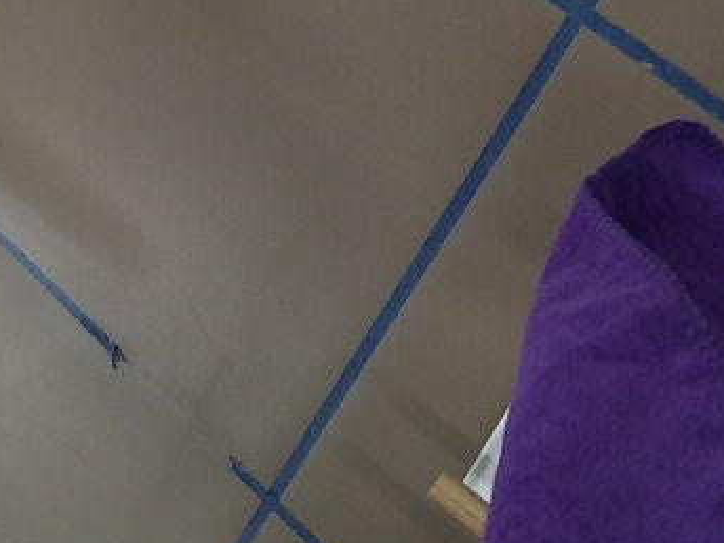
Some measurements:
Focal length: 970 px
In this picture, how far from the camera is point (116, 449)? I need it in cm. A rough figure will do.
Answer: 77 centimeters.
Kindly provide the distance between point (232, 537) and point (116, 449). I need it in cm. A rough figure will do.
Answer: 12 centimeters.
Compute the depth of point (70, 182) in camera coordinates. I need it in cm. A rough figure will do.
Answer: 72 centimeters.
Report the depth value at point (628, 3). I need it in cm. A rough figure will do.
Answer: 47 centimeters.
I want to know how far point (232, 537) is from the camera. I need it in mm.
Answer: 731 millimeters.
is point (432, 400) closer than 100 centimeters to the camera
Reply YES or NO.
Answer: YES.
